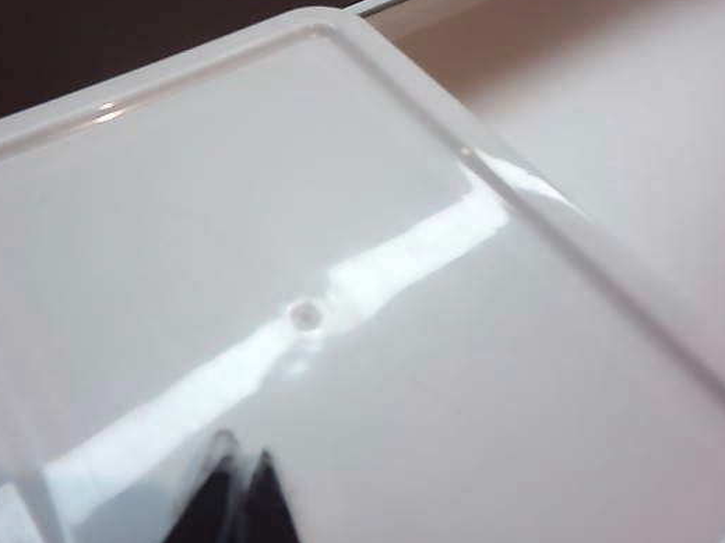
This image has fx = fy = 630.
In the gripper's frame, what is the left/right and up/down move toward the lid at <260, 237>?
0.000 meters to the right and 0.018 meters up.

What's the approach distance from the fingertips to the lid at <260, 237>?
0.042 meters more.

